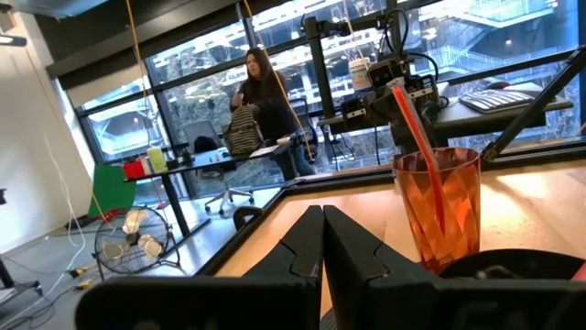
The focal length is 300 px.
depth at the spot at (116, 270): 2.54 m.
depth reading for the spot at (349, 188): 0.80 m.
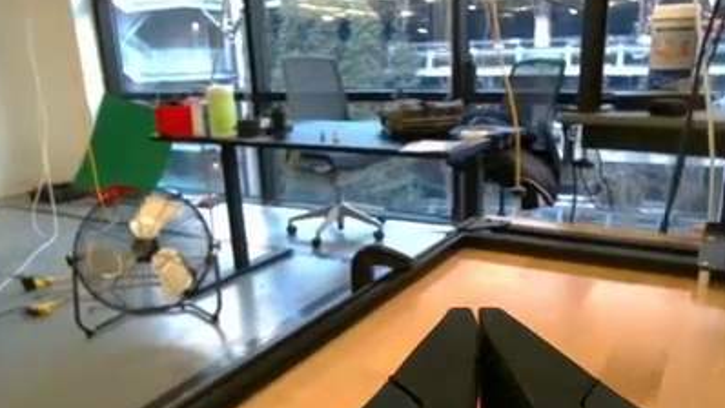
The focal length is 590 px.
depth at the spot at (529, 356): 0.08 m.
depth reading for the spot at (115, 177): 3.91 m.
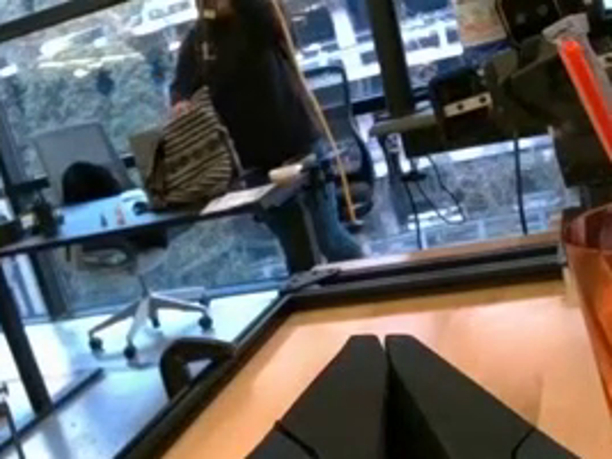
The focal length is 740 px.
depth at the spot at (207, 414): 0.66 m.
depth reading for the spot at (53, 322): 4.07 m.
